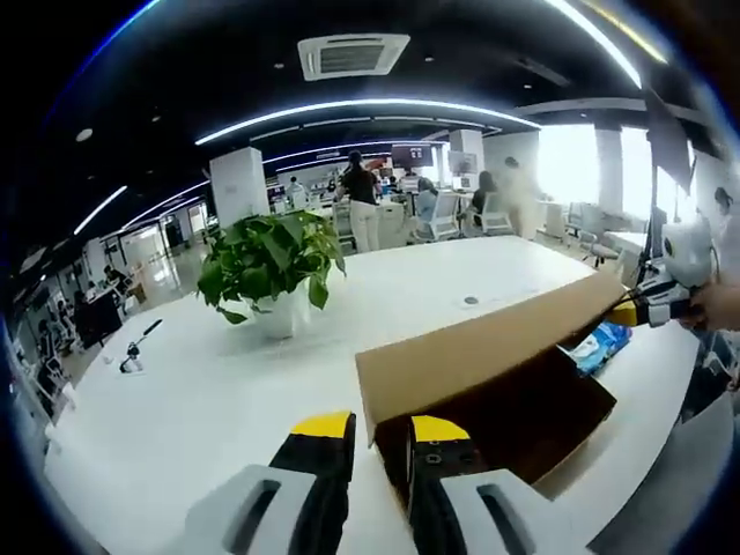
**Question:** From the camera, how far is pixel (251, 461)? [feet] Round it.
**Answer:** 1 ft

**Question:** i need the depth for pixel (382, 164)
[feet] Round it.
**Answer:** 18 ft

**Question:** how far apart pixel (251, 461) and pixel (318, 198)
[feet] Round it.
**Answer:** 18 ft

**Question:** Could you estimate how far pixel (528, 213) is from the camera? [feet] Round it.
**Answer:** 11 ft

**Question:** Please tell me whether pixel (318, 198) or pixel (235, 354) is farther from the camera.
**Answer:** pixel (318, 198)

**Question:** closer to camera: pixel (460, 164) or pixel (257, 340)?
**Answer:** pixel (257, 340)

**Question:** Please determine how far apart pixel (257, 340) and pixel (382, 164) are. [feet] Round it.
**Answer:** 20 ft

